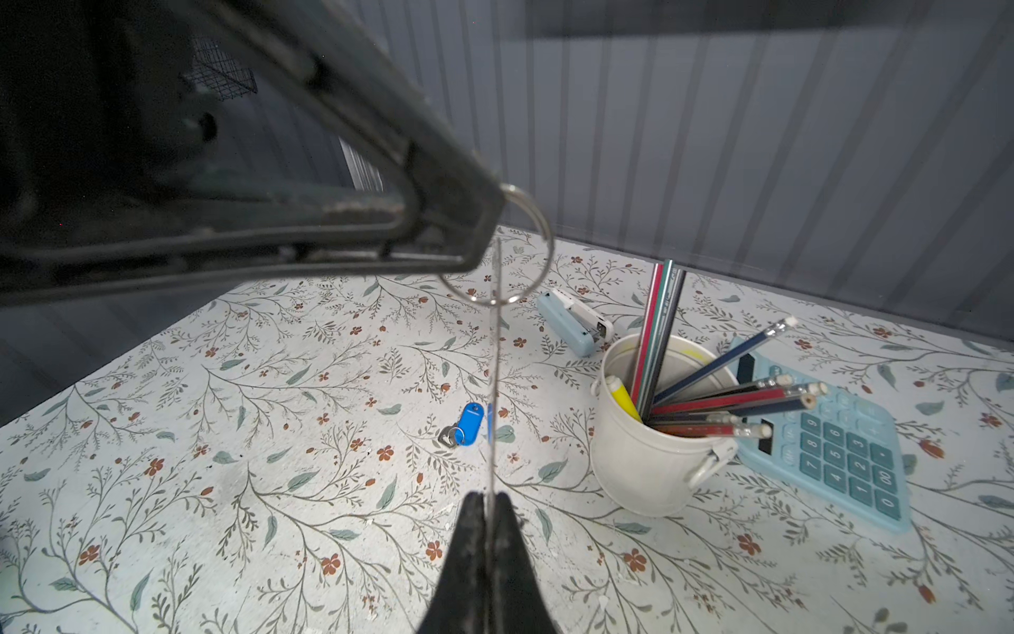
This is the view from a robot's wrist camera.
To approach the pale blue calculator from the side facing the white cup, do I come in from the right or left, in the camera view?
left
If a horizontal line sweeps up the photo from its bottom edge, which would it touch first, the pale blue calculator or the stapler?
the pale blue calculator
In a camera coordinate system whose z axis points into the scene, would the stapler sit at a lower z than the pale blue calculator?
no
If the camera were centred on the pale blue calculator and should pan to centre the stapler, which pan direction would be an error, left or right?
right
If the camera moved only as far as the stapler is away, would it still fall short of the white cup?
no
